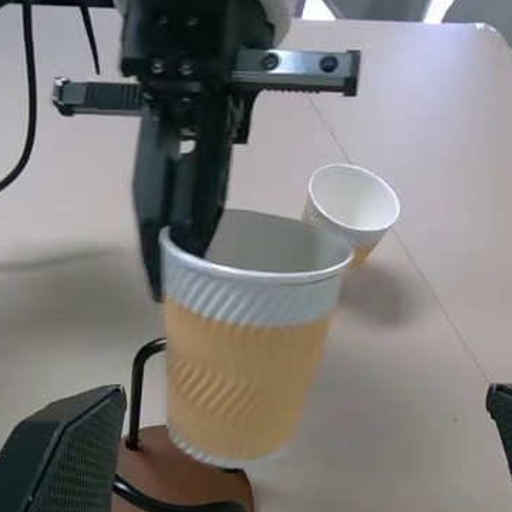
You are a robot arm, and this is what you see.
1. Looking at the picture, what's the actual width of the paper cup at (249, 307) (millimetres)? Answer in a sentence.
The true width of the paper cup at (249, 307) is 60 millimetres.
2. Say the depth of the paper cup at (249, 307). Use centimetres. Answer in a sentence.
The estimated depth of the paper cup at (249, 307) from the camera is 18.8 centimetres.
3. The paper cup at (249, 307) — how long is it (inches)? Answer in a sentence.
The maximum extent of the paper cup at (249, 307) is roughly 4.0 inches.
